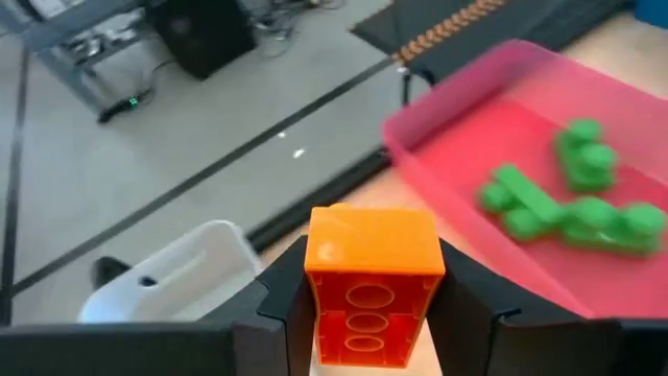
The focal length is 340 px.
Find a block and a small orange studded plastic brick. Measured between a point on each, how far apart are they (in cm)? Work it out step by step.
Block: pixel (588, 158), depth ≈ 28.7 cm
Small orange studded plastic brick: pixel (374, 266), depth ≈ 7.4 cm
Gap in the image plane ≈ 21.3 cm
Depth gap = 28.7 − 7.4 = 21.3 cm
Total distance = √(gap in the image plane² + depth gap²) = √(21.3² + 21.3²) = 30.1 cm
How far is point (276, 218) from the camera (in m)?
0.357
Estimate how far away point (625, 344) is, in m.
0.035
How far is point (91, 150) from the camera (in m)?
1.952
